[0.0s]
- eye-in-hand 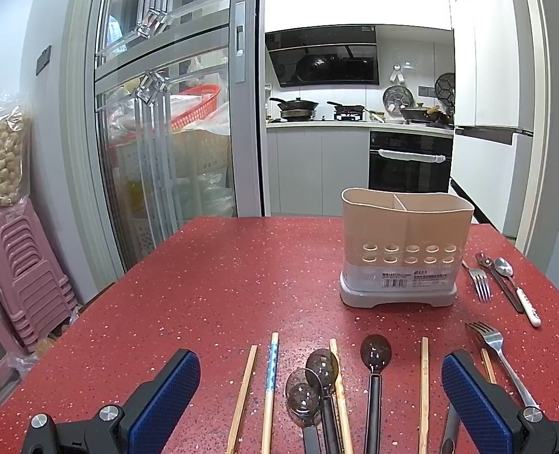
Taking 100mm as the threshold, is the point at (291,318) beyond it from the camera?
Yep
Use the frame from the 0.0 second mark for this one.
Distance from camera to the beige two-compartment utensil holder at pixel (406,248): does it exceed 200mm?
Yep
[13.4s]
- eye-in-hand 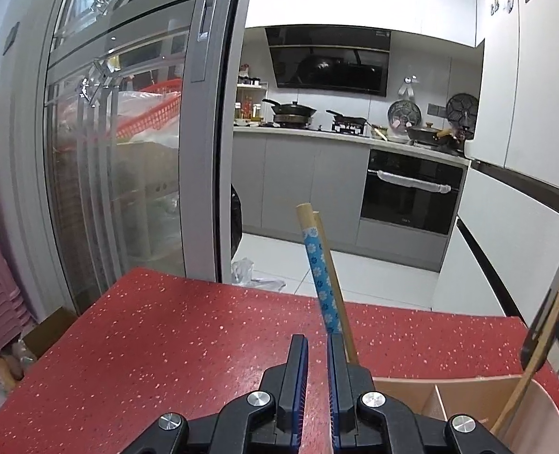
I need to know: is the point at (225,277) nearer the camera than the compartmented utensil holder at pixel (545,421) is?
Nope
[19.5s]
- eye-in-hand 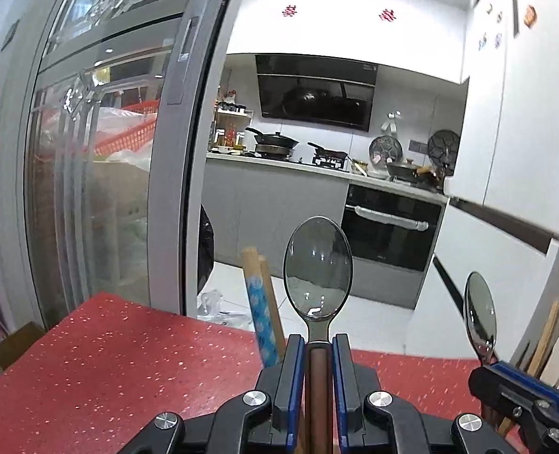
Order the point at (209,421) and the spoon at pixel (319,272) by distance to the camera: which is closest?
The point at (209,421)
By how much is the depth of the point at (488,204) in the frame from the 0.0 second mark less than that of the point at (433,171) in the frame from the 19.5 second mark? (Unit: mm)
1227mm
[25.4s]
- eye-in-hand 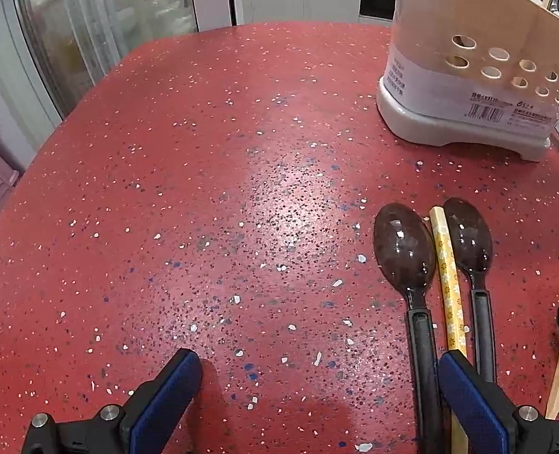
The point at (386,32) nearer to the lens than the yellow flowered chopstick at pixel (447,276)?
Nope
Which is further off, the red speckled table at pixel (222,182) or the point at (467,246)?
The red speckled table at pixel (222,182)
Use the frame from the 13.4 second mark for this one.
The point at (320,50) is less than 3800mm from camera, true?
Yep
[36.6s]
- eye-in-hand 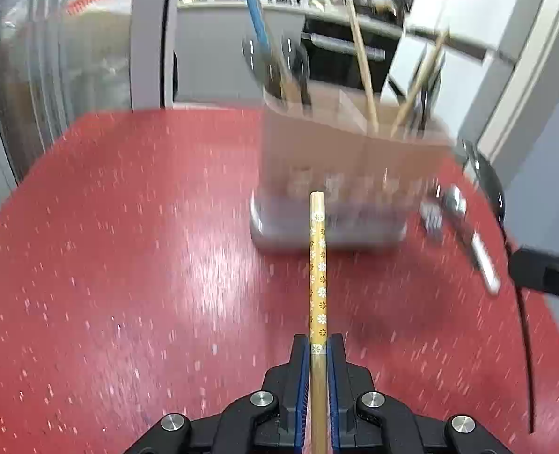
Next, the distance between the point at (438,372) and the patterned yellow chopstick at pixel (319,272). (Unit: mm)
158mm
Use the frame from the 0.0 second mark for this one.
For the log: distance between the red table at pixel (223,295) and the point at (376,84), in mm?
2375mm
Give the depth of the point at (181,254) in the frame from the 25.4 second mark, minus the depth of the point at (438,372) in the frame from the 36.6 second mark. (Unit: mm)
-42mm
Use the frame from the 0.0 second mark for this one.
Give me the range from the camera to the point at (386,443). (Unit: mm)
165mm
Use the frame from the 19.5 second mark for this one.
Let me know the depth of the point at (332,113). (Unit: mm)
2136mm
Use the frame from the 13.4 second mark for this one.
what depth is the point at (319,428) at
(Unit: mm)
232mm
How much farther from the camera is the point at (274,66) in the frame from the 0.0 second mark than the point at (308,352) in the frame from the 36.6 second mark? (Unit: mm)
2285mm
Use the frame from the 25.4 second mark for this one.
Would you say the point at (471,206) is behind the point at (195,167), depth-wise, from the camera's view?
Nope
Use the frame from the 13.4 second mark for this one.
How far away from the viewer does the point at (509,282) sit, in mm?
532mm
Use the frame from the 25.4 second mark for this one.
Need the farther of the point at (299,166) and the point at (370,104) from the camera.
The point at (370,104)
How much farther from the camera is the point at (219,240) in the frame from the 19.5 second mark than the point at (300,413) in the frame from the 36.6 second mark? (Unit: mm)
2038mm
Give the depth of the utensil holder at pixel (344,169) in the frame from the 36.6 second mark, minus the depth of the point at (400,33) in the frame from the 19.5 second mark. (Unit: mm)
-1326mm
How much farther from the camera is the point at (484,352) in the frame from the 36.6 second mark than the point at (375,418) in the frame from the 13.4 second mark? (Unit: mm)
138mm
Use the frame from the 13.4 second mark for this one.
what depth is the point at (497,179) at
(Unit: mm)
726mm
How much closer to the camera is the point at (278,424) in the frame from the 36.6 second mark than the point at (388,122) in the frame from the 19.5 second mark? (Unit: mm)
1971mm
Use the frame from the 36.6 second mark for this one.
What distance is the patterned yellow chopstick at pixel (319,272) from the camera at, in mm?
131mm
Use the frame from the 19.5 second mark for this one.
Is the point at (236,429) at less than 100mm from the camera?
Yep
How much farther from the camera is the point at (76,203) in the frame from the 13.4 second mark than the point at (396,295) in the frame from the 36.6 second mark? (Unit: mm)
442mm
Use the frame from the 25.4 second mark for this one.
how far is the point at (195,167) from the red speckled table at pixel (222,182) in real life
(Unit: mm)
27mm
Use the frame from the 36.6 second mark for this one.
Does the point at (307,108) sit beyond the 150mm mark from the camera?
Yep
